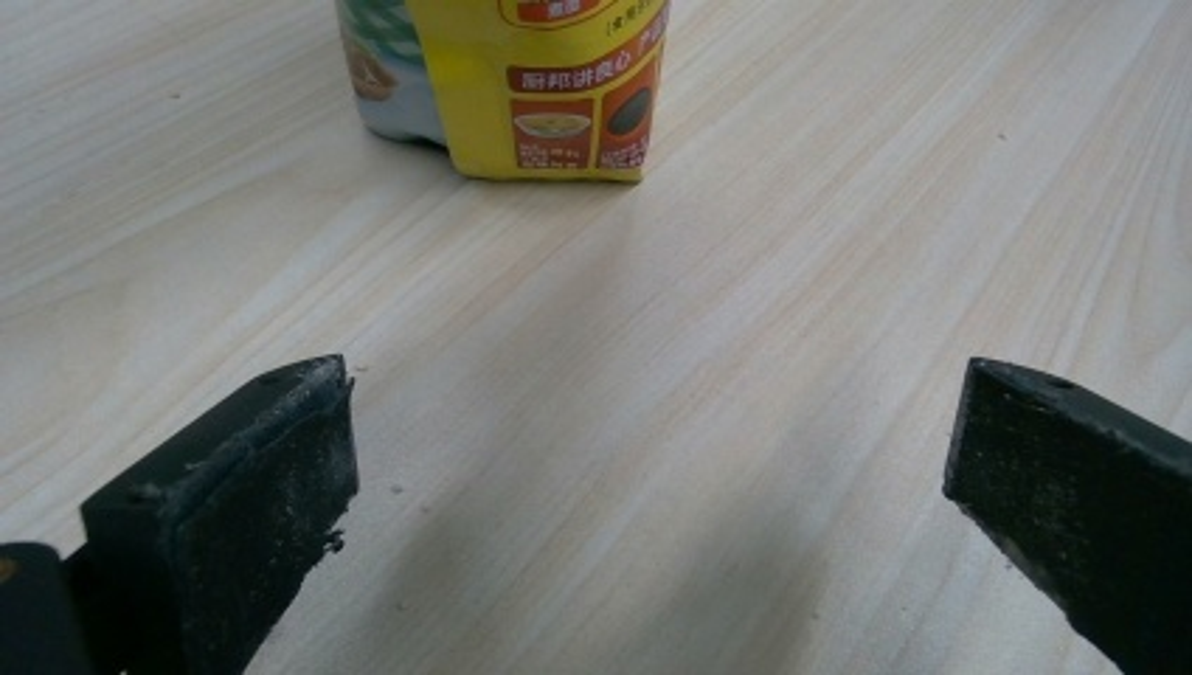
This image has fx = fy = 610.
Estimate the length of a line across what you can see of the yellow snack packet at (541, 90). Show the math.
True size: about 6.6 cm
Endpoints: (358, 90), (656, 90)
Size in the image = 656 - 358 = 298 px
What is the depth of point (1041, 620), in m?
0.11
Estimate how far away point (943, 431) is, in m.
0.13
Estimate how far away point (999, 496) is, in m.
0.08
